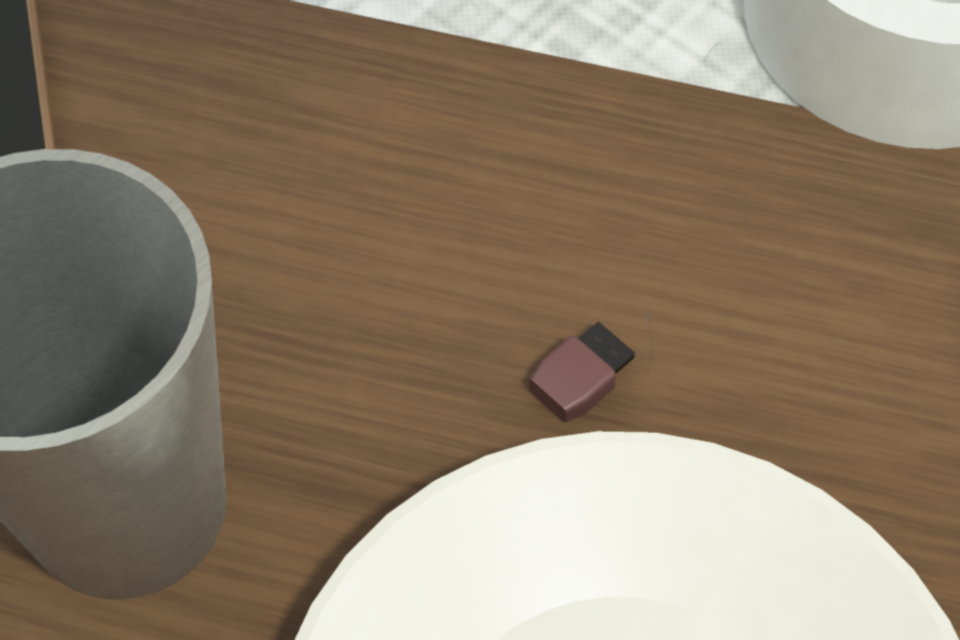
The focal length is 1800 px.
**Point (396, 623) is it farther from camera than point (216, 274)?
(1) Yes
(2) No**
2

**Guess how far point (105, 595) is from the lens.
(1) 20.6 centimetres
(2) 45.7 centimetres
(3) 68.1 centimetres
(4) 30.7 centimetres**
2

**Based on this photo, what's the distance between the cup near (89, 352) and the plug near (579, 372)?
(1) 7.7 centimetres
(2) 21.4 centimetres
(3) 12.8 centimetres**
3

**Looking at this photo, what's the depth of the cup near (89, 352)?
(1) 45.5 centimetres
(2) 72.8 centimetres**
1

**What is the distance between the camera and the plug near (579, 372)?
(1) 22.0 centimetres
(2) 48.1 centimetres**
2

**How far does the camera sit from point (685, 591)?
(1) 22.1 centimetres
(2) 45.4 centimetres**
2

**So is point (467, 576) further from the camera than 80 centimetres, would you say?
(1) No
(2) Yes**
1

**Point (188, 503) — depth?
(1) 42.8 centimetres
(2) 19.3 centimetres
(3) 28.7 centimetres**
1

